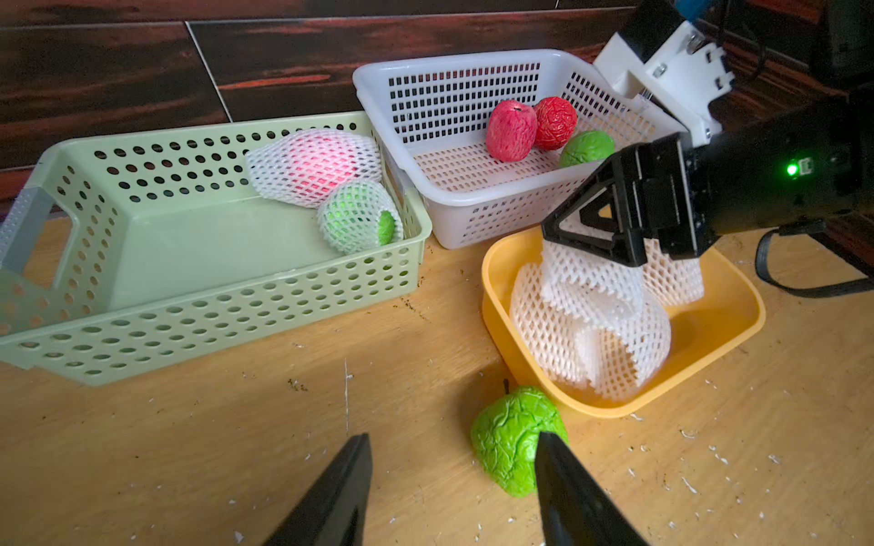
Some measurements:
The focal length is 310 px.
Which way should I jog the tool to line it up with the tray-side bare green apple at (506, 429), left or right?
right
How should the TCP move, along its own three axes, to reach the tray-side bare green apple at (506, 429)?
right 3.7 cm / down 8.0 cm / forward 7.0 cm
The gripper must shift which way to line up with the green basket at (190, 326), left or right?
left
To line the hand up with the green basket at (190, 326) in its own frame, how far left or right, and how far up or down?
left 18.9 cm / down 4.3 cm
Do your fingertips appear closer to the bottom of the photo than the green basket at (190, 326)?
yes
